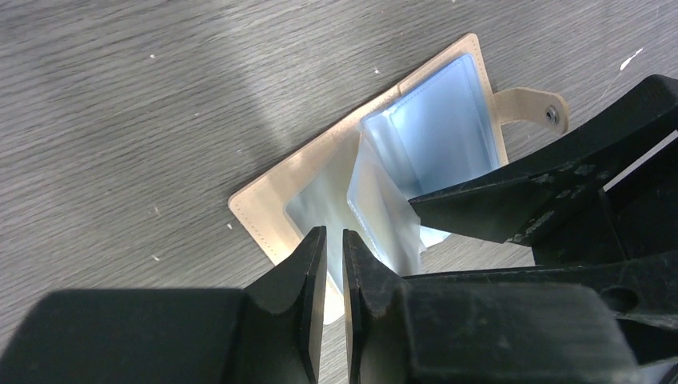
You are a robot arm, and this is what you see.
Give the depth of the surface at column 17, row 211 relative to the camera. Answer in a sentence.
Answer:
The distance from the camera to the surface at column 17, row 211 is 0.127 m.
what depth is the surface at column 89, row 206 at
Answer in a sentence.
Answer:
Along the camera's viewing axis, the surface at column 89, row 206 is 0.136 m out.
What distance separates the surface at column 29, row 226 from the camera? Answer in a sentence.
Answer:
The surface at column 29, row 226 has a depth from the camera of 0.130 m.
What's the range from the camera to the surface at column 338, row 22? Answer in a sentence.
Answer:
From where the picture was taken, the surface at column 338, row 22 is about 0.155 m away.
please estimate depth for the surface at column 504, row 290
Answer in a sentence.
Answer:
The camera is separated from the surface at column 504, row 290 by 0.034 m.
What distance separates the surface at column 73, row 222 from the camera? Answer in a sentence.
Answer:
From the lens, the surface at column 73, row 222 is about 0.136 m away.
